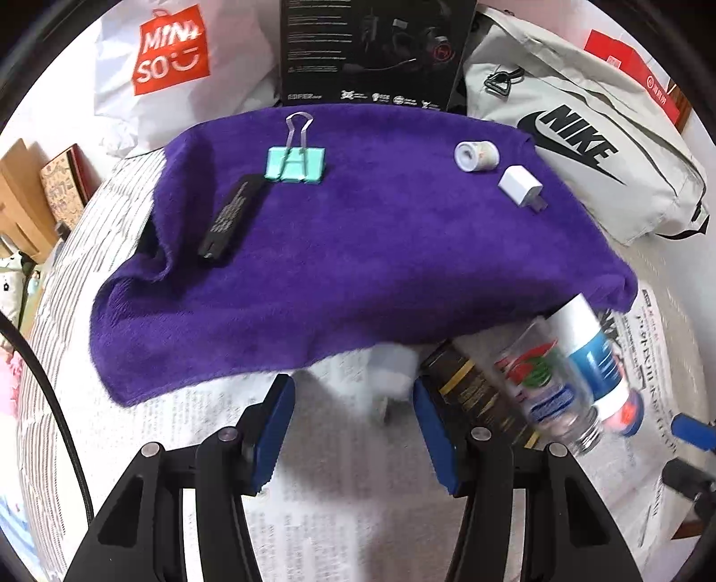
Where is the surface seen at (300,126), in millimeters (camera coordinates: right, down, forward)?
(-48, -163, 199)

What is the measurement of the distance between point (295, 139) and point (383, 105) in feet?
0.291

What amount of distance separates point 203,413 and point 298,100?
1.118 feet

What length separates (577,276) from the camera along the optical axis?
0.165 metres

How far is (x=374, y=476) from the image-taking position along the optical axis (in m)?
0.109

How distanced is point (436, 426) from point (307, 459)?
2.45 inches

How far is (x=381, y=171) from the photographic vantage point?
0.197m

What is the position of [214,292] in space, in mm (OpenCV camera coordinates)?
(-78, -10, 138)

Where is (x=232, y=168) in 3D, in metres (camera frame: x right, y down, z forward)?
(-0.100, -0.117, 0.188)

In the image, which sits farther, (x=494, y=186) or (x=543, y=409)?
(x=494, y=186)

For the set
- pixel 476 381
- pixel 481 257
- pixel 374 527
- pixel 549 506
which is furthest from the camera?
pixel 481 257

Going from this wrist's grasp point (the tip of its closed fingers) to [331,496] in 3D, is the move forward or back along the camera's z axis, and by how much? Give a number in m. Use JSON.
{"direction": "back", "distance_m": 0.028}

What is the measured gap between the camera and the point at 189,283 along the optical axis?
13.6cm

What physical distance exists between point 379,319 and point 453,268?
7.5 cm

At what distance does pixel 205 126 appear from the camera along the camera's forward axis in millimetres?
179

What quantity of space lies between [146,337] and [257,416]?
0.062m

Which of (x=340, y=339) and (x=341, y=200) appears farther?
(x=341, y=200)

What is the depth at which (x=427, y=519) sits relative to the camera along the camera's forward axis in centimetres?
9.8

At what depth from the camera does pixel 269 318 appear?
102 millimetres

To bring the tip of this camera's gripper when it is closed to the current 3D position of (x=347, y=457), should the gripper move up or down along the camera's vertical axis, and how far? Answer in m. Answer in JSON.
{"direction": "down", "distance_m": 0.032}

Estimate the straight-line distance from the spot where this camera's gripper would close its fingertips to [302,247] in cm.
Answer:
8.2

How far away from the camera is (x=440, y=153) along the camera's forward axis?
221 millimetres

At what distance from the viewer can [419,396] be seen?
10.6 cm

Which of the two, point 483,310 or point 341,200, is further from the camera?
point 341,200

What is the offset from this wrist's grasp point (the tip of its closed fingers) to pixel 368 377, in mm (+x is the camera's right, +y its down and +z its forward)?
(7, -3, -3)

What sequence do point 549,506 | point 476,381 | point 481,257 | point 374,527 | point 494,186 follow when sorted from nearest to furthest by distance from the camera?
point 549,506
point 374,527
point 476,381
point 481,257
point 494,186

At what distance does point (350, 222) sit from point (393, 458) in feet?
0.449
